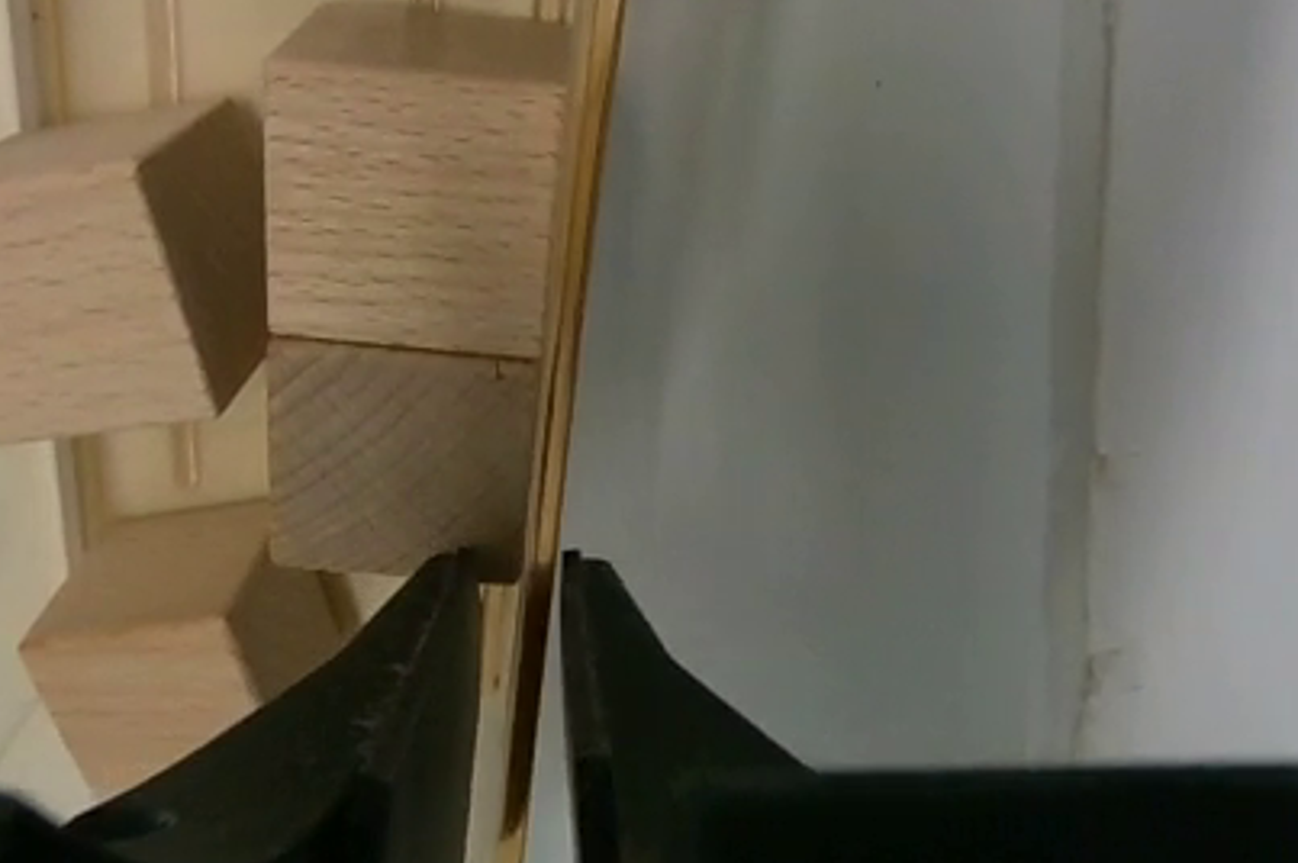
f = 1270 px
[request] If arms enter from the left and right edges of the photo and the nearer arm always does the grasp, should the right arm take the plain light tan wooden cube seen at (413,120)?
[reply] No
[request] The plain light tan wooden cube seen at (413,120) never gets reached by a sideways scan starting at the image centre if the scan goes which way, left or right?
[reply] Right
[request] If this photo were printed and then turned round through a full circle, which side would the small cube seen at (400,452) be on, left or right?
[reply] Left
